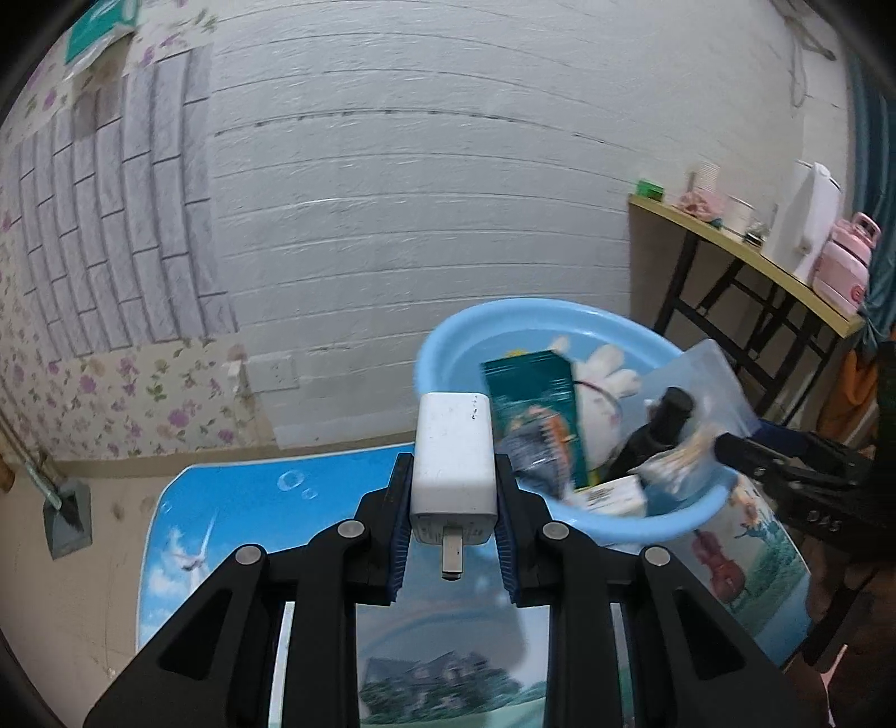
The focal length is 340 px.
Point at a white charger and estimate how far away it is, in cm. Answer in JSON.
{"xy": [452, 479], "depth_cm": 9.7}
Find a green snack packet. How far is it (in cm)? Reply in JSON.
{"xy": [530, 387], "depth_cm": 18.4}
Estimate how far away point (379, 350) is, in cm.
74.4
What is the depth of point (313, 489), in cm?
24.7
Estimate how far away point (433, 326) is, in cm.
74.6
